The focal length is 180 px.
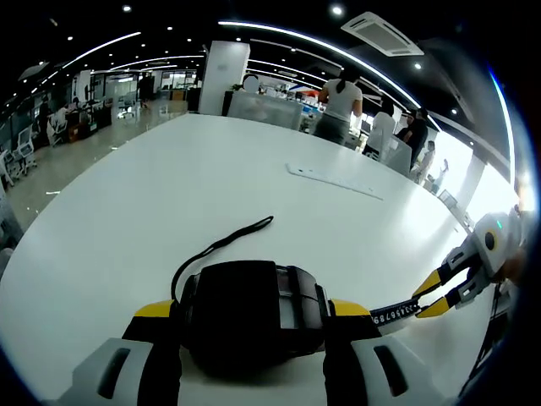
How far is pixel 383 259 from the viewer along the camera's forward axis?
226 millimetres

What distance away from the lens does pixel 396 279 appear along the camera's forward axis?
0.197 meters

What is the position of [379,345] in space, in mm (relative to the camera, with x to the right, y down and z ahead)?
(50, 56, 47)

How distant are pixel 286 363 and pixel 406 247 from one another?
32.0 centimetres

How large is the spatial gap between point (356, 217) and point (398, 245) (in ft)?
0.352

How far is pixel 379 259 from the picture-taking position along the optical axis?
0.738ft

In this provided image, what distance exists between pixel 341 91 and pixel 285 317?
1879 mm

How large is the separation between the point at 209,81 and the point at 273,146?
15.246 feet

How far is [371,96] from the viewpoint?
4.147 m

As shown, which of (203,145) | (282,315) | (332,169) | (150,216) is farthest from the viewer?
(332,169)

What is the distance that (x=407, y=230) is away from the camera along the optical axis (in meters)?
0.321

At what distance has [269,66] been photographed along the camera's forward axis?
4560 mm

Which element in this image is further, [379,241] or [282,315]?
[379,241]

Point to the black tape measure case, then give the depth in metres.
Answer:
(254, 318), 0.060 metres

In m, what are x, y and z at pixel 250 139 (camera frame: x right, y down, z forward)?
(-0.032, -0.223, 0.511)

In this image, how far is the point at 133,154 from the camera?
0.310 m

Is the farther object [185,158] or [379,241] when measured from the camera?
[185,158]

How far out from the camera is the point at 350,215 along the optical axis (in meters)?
0.301
